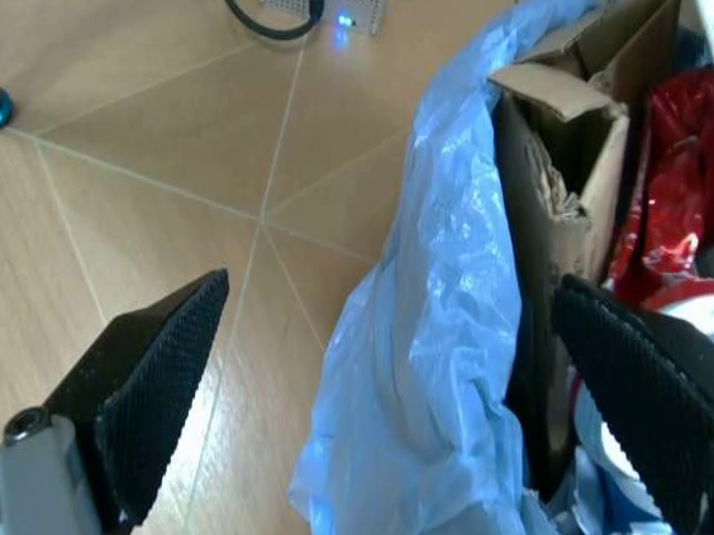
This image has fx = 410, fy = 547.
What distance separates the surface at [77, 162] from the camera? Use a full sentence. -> The surface at [77, 162] is at a depth of 0.345 m.
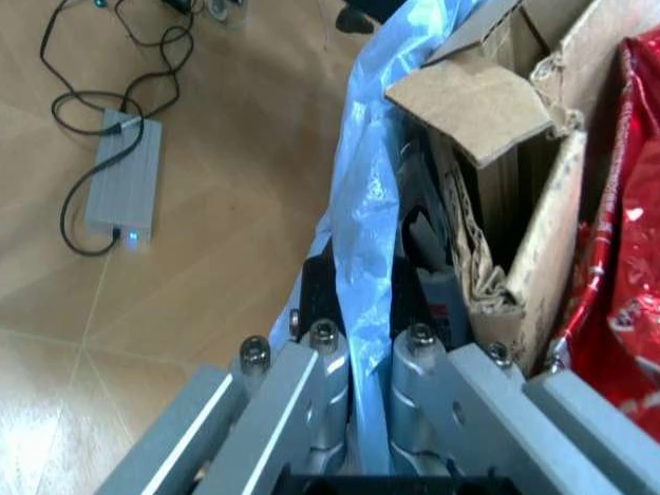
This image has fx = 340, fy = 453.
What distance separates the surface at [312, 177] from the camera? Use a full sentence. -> The surface at [312, 177] is at a depth of 1.102 m.
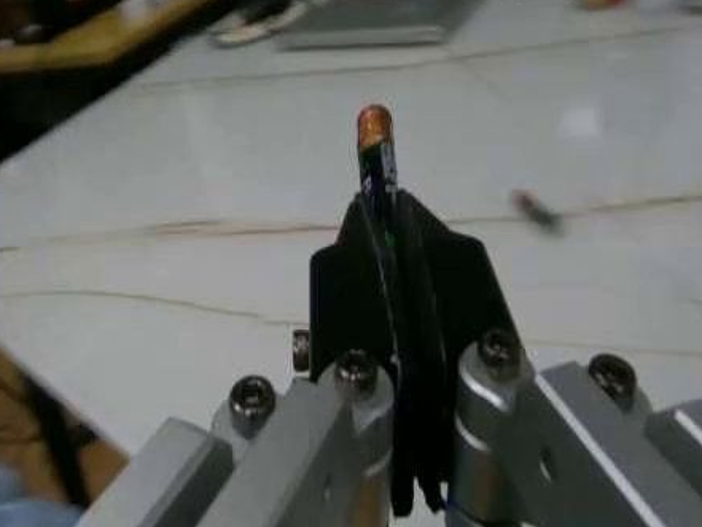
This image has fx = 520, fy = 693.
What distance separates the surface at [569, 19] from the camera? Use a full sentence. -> The surface at [569, 19] is at a depth of 0.608 m.
